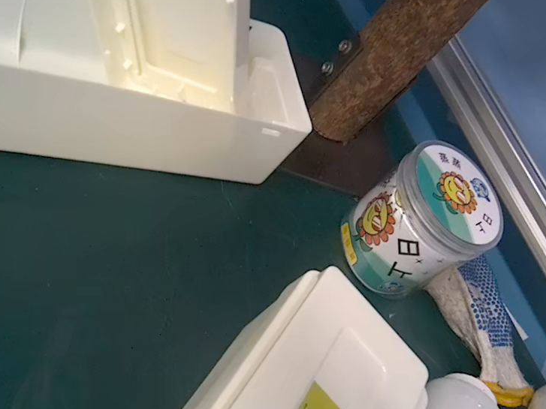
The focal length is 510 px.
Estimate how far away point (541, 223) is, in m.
0.439
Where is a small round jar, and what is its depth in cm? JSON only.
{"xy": [422, 224], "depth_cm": 34.3}
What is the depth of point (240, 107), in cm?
31.8
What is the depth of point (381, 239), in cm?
36.9
